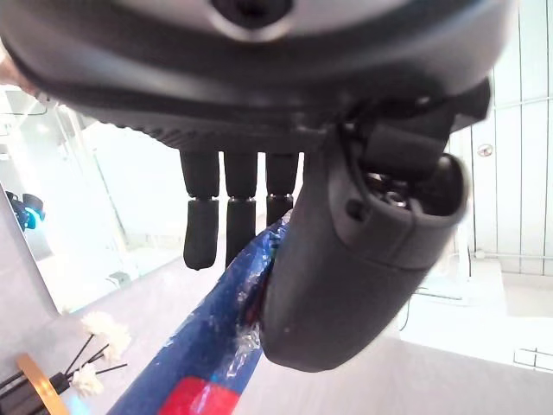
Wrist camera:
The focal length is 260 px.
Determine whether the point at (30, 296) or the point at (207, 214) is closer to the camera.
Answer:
The point at (207, 214).
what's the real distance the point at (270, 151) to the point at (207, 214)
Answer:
Around 8.0 cm.
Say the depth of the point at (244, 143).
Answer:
Around 6.9 cm.
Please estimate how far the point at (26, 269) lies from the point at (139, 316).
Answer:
Around 18.9 cm.
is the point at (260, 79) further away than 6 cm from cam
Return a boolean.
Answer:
False
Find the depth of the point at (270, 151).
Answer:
Around 7.1 cm.
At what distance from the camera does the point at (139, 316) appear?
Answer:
Around 48.1 cm.
